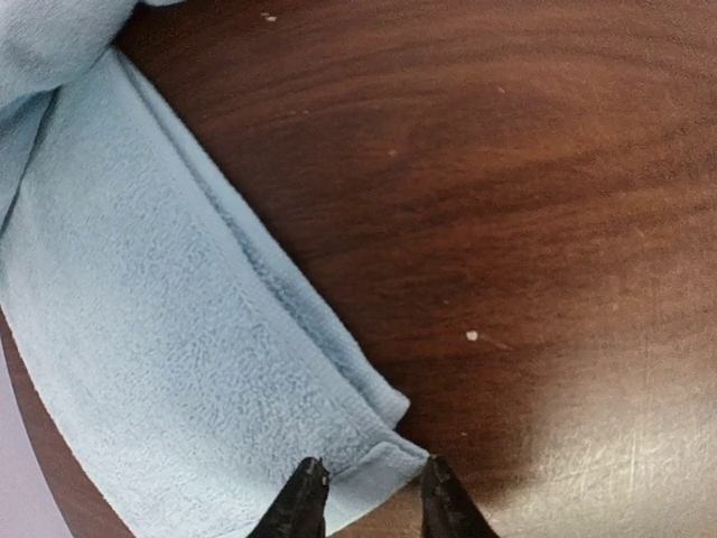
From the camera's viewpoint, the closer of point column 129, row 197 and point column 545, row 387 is point column 545, row 387.
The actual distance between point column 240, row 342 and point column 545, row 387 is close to 8.3 centimeters.
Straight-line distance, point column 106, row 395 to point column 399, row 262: 12.6 centimeters.
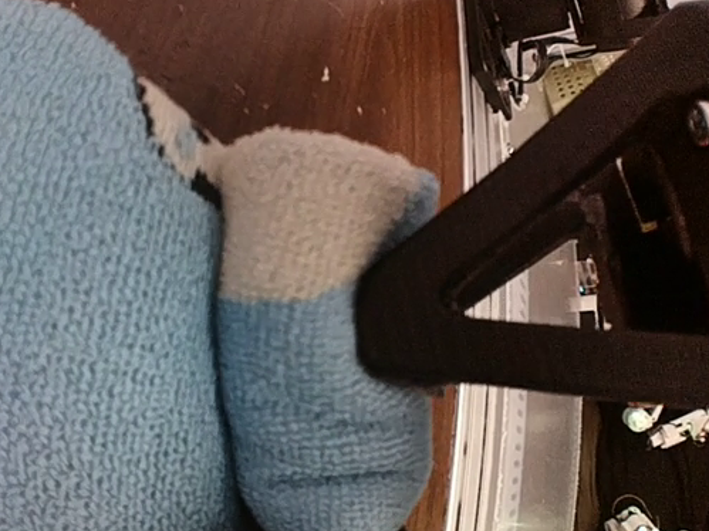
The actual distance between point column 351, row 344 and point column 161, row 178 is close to 4.1 centimeters.
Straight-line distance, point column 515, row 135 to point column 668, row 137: 32.8 centimeters.
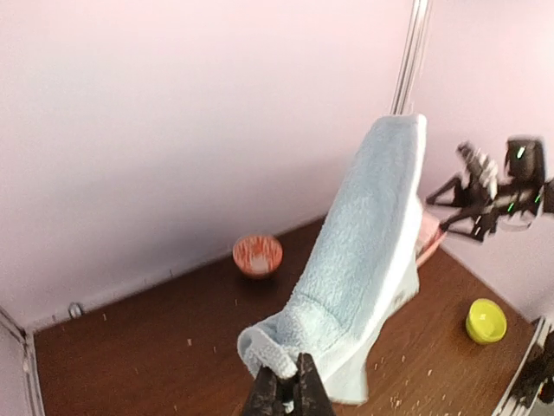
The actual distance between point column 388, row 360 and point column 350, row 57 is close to 69.2 centimeters.
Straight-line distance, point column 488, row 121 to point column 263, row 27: 61.1 centimeters.
